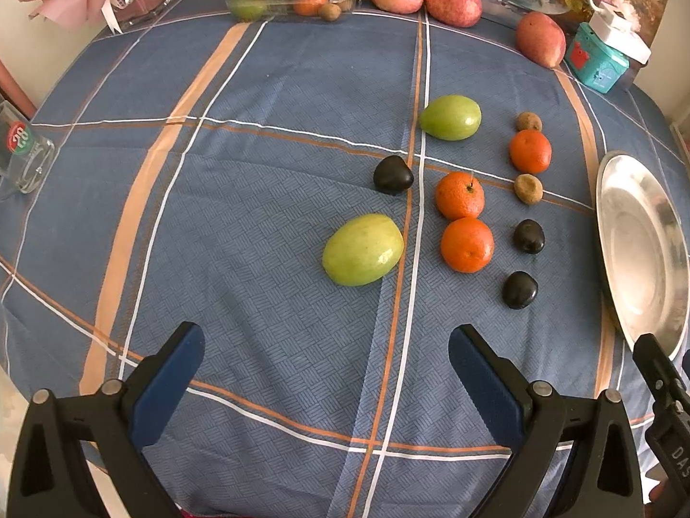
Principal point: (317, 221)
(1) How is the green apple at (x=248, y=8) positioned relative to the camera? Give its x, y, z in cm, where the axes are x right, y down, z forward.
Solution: (-9.3, -28.1, 27.7)
